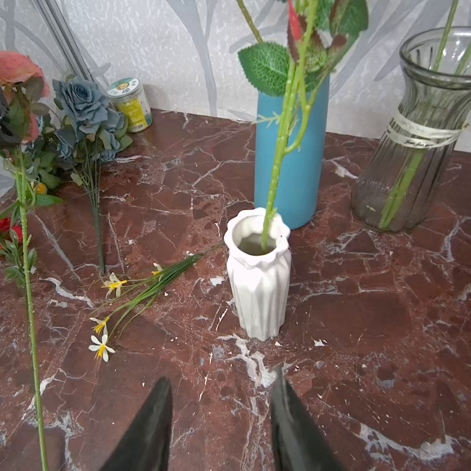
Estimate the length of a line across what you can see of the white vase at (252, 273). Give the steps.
Real span ≈ 5.4 cm
Edges: (228, 275), (290, 272)
Span in the image = √((290 - 228)² + (275 - 272)²) = 62 px
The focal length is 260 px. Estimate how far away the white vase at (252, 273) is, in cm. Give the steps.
Distance = focal length · real span / span in the image = 260 · 5.4 / 62 = 22.6 cm
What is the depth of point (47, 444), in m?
0.31
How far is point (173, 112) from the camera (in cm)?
68.1
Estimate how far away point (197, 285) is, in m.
0.40
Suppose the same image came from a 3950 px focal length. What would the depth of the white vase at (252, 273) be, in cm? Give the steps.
Distance = focal length · real span / span in the image = 3950 · 5.4 / 62 = 344.0 cm
